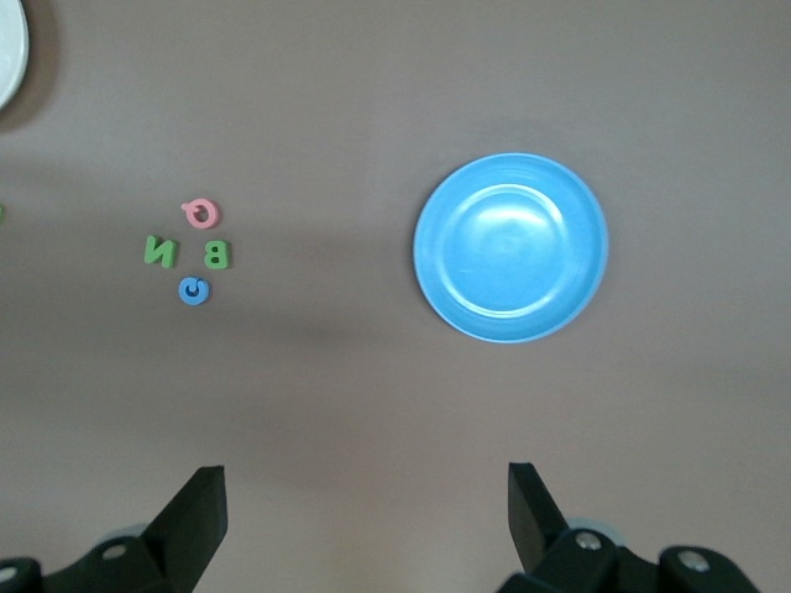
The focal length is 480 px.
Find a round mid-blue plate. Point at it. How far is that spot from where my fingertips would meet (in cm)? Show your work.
Where the fingertips would meet: at (366, 472), depth ≈ 16.4 cm
Round mid-blue plate: at (512, 231), depth ≈ 50.6 cm
Forward = object depth − fingertip depth = 50.6 − 16.4 = 34.2 cm
Right of the fingertips ≈ 13.1 cm
Down from the fingertips ≈ -13.1 cm
Straight-line distance = √(forward² + right² + down²) = √(34.2² + 13.1² + (-13.1)²) = 38.9 cm
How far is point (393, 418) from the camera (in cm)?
55.7
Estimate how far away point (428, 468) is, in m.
0.566
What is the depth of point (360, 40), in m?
0.486
